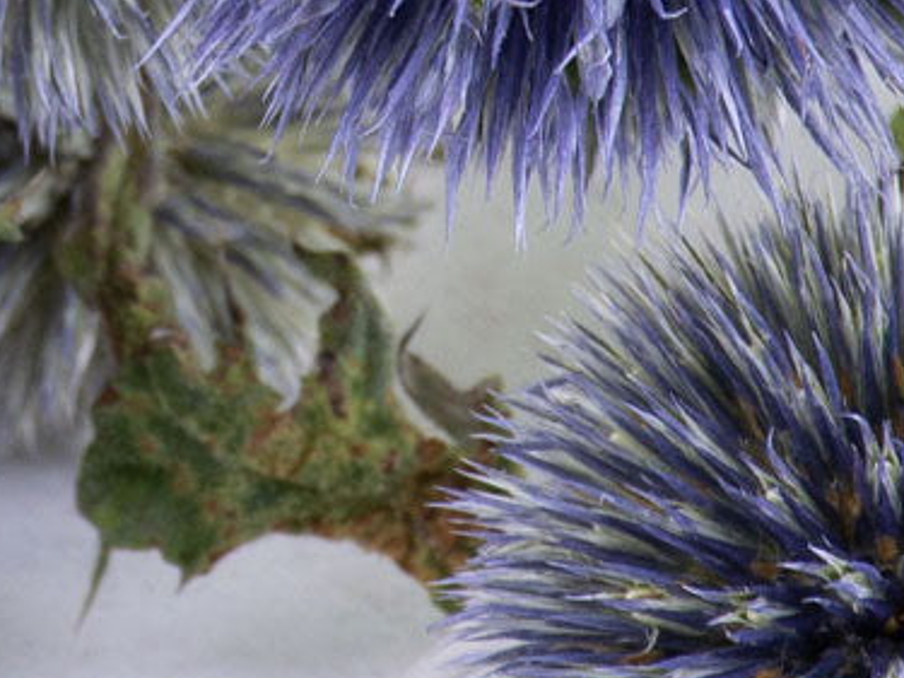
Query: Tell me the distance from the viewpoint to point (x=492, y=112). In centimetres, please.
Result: The depth is 16.2 centimetres.
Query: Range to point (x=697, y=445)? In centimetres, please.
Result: 16.3 centimetres.
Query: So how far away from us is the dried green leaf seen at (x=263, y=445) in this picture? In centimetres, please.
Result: 17.4 centimetres from the camera.
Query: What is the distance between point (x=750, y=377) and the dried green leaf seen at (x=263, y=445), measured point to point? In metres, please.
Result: About 0.021 metres.
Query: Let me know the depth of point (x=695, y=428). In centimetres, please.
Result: Looks like 16.3 centimetres.
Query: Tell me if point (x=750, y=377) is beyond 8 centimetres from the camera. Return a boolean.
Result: true
